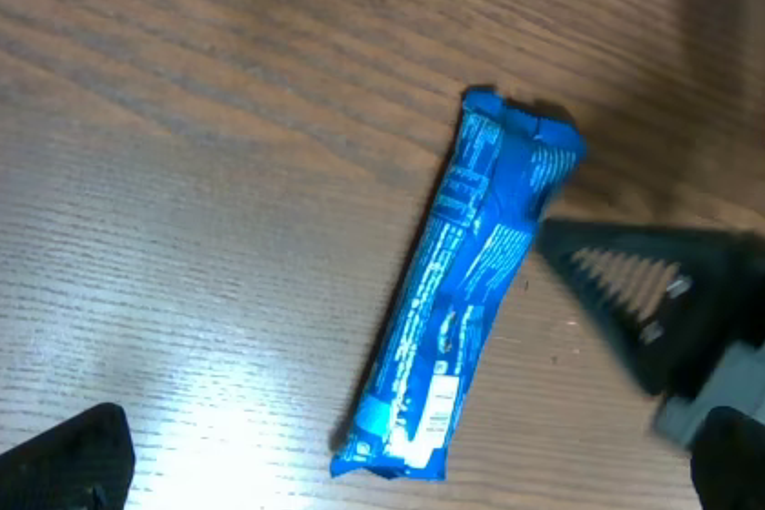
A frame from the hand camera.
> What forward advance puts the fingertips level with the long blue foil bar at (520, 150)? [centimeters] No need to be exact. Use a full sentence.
In the pointing direction, the distance still to close between the jaws and the long blue foil bar is 19 centimeters.
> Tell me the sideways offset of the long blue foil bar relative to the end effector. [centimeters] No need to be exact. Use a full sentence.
The lateral move that lines the hand up with the long blue foil bar is 5 centimeters to the right.
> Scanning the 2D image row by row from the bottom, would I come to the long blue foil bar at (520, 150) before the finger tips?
No.
